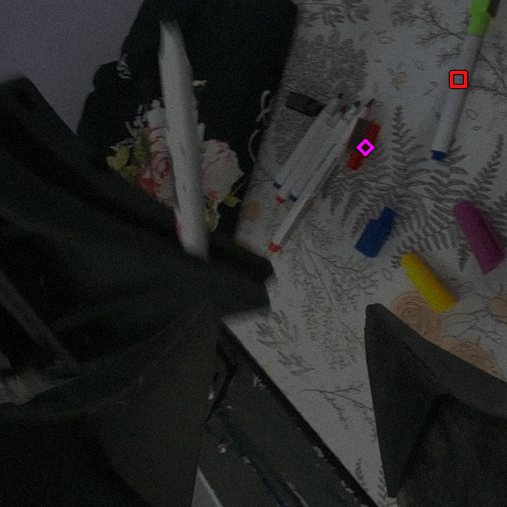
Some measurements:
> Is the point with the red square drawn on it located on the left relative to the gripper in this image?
No.
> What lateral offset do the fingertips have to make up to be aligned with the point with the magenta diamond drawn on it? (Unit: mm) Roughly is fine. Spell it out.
Right by forty-nine millimetres.
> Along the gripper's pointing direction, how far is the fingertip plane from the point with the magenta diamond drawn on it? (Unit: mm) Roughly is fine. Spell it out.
One hundred seventy-two millimetres.
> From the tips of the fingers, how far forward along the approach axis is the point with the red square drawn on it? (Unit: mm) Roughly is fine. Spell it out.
One hundred sixty-eight millimetres.
